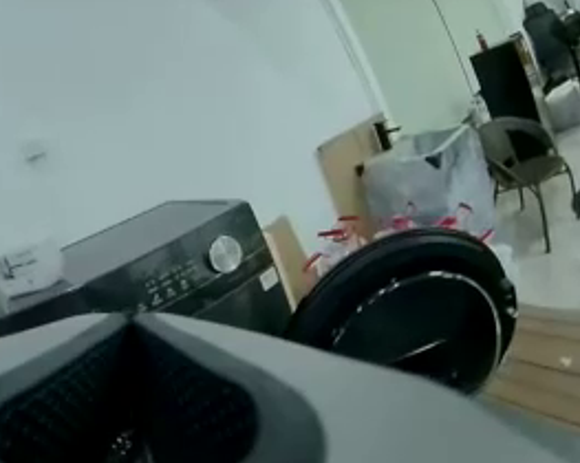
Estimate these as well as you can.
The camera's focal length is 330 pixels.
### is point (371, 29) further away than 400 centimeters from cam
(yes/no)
no

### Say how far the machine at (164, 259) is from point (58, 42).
117.3 centimeters or so.

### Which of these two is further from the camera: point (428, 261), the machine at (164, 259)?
That would be point (428, 261).

